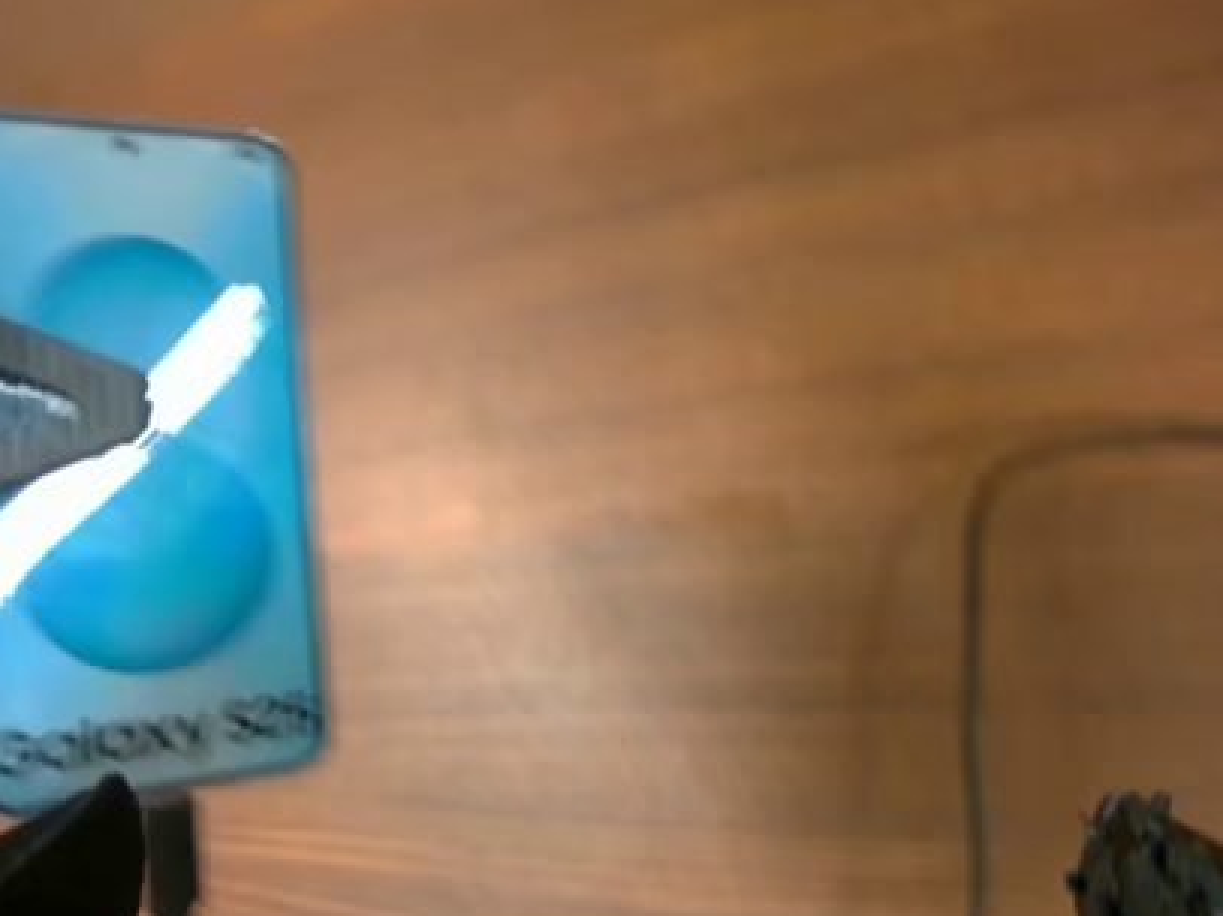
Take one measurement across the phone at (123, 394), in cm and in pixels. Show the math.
True span ≈ 14.2 cm
Edge pixels: (106, 124), (149, 792)
Span in the image = √((149 − 106)² + (792 − 124)²) = 669 px
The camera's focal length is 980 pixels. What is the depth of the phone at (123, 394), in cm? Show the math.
Depth = focal length × true span ÷ span in the image = 980 × 14.2 ÷ 669 = 20.8 cm
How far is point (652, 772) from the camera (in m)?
0.402
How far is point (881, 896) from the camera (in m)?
0.353
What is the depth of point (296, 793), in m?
0.479
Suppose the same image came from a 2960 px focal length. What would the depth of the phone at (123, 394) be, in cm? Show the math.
Depth = focal length × true span ÷ span in the image = 2960 × 14.2 ÷ 669 = 62.8 cm
